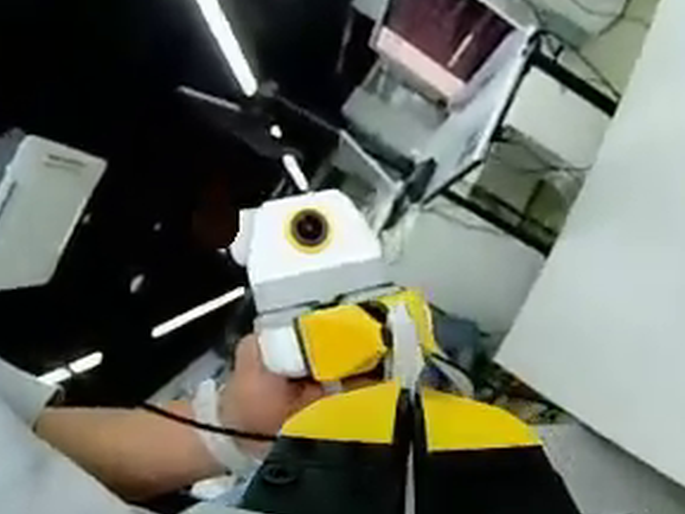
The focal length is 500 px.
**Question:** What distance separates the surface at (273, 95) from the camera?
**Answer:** 1.64 m

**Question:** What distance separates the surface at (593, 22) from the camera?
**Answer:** 3.04 m

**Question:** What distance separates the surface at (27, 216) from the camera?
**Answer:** 2.41 m

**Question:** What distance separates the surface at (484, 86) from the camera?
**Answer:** 0.84 m

